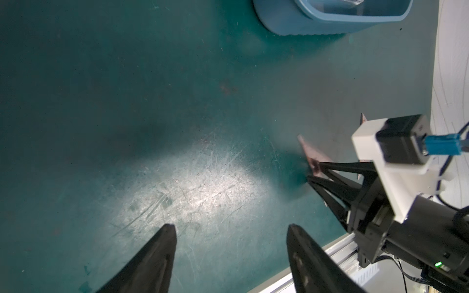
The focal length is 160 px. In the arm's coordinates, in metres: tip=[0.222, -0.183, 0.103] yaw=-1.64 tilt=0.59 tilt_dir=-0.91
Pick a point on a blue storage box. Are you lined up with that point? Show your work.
Blue storage box: pixel (304, 24)
Where the gripper would land: (194, 185)
Offset right in the image ≈ 0.113 m
Offset up in the image ≈ 0.162 m
Image right, in the arm's axes = (cos(yaw), sin(yaw)) = (cos(-1.64), sin(-1.64)) = (-0.069, -0.998)
Image up, in the arm's axes = (-sin(yaw), cos(yaw)) = (0.998, -0.069)
Move = offset right × image right + offset up × image up = 0.113 × (-0.069, -0.998) + 0.162 × (0.998, -0.069) = (0.154, -0.124) m
New position = tip + move = (0.222, -0.183) + (0.154, -0.124) = (0.376, -0.307) m
Distance to move = √(0.154² + (-0.124)²) = 0.198 m
Lined up (within 0.02 m)? 0.198 ≥ 0.02, so no
